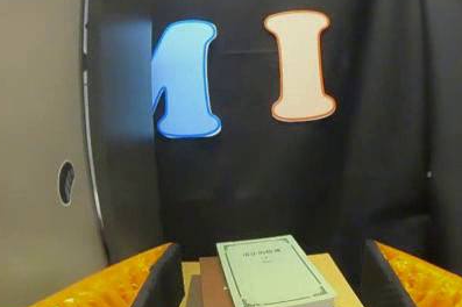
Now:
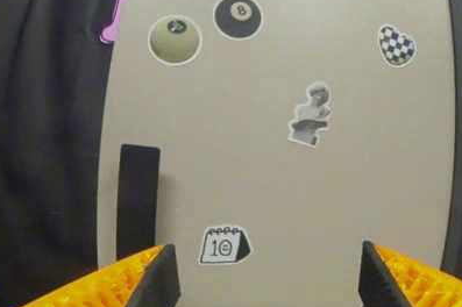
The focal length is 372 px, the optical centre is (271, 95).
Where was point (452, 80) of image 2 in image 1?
out of view
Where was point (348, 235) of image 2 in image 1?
out of view
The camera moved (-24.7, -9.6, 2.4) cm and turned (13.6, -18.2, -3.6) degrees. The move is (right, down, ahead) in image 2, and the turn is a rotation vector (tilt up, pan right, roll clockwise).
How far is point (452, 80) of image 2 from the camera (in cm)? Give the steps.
Same point in image 1: out of view, so can't triangulate
Estimated depth ≈ 35.6 cm
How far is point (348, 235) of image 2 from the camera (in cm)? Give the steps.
Same point in image 1: out of view, so can't triangulate
Estimated depth ≈ 31.0 cm
